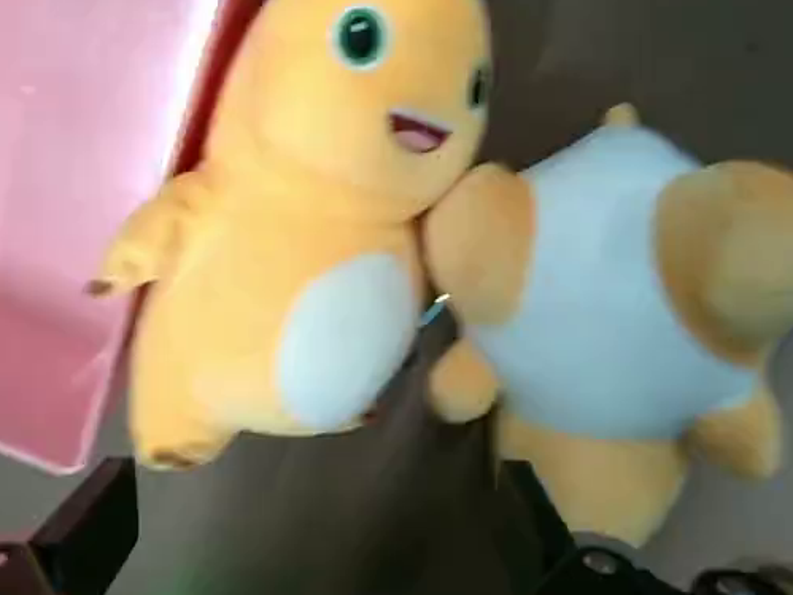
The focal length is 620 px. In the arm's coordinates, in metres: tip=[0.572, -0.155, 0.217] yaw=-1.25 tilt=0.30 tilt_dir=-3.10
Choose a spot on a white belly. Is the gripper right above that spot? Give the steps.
White belly: at (348, 344)
Spot straight below the gripper: (360, 285)
Gap right in the image ≈ -0.004 m
Gap up in the image ≈ -0.025 m
Image right, in the arm's axes = (cos(yaw), sin(yaw)) = (cos(-1.25), sin(-1.25)) = (0.315, -0.949)
Image up, in the arm's axes = (-sin(yaw), cos(yaw)) = (0.949, 0.315)
Move = gap right · image right + gap up · image up = -0.004 · (0.315, -0.949) + (-0.025) · (0.949, 0.315) = (-0.025, -0.004) m
New position = tip + move = (0.572, -0.155) + (-0.025, -0.004) = (0.547, -0.159) m
Distance to move = √((-0.025)² + (-0.004)²) = 0.025 m
Lined up (within 0.02 m)? 0.025 ≥ 0.02, so no
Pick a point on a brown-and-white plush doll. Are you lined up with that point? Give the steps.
Brown-and-white plush doll: at (622, 311)
Spot straight below the gripper: (360, 285)
Gap right in the image ≈ 0.106 m
Gap up in the image ≈ -0.008 m
Image right, in the arm's axes = (cos(yaw), sin(yaw)) = (cos(-1.25), sin(-1.25)) = (0.315, -0.949)
Image up, in the arm's axes = (-sin(yaw), cos(yaw)) = (0.949, 0.315)
Move = gap right · image right + gap up · image up = 0.106 · (0.315, -0.949) + (-0.008) · (0.949, 0.315) = (0.026, -0.103) m
New position = tip + move = (0.572, -0.155) + (0.026, -0.103) = (0.598, -0.258) m
Distance to move = √(0.026² + (-0.103)²) = 0.106 m
Lined up (within 0.02 m)? 0.106 ≥ 0.02, so no
